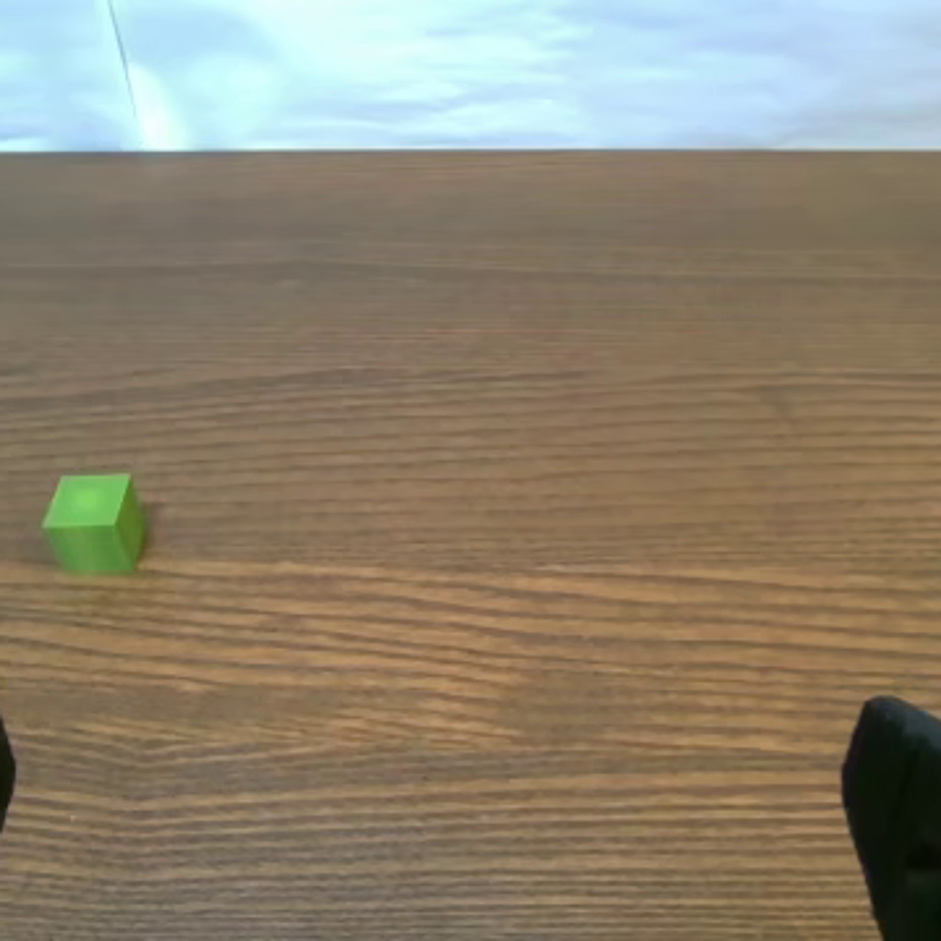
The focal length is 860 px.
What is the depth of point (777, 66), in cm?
56.0
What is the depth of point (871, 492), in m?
0.344
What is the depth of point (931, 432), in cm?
37.1
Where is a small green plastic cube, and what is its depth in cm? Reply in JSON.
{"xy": [92, 524], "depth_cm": 30.8}
